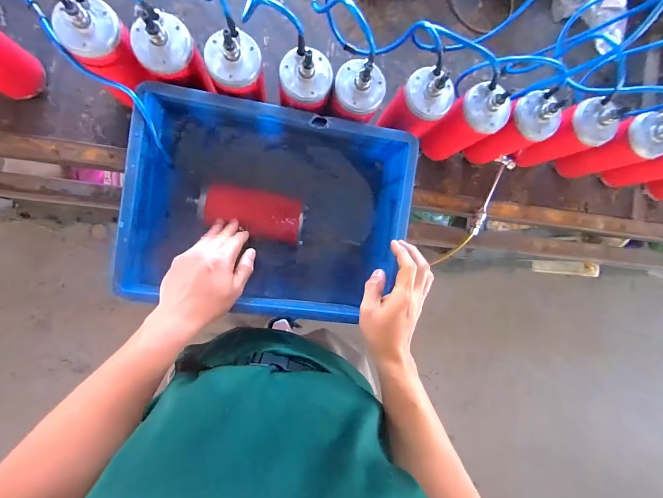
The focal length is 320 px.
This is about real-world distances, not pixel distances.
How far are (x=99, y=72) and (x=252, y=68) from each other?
0.196 meters

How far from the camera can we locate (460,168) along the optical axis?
25.76 inches

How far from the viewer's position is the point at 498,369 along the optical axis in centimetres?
188.5

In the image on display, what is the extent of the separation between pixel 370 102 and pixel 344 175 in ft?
0.399

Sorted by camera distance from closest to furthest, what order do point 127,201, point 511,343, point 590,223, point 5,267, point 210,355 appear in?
point 127,201, point 210,355, point 590,223, point 5,267, point 511,343

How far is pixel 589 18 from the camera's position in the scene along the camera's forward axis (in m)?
0.673

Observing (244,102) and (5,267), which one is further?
(5,267)

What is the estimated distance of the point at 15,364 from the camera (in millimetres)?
1212

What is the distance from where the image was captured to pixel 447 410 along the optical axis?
2022mm

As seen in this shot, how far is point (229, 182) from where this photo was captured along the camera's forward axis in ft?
1.834

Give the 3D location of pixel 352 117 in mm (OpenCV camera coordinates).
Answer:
(33, -207, 507)

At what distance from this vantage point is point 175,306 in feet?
1.307

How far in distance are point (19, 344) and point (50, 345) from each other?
0.496 feet

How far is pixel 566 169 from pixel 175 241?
76.2 cm

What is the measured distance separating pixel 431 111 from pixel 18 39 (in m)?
0.686

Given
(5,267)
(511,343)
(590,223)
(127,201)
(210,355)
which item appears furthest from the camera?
(511,343)

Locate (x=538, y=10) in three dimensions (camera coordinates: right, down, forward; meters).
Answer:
(0.434, -0.500, 0.674)

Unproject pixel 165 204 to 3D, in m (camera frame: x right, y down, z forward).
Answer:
(-0.259, -0.070, 0.503)

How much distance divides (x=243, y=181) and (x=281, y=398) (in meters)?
0.370

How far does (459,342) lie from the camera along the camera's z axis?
2100 mm

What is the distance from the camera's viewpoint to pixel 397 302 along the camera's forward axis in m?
0.415

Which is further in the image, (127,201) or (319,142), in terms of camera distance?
(319,142)

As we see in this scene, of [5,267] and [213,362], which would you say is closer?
[213,362]
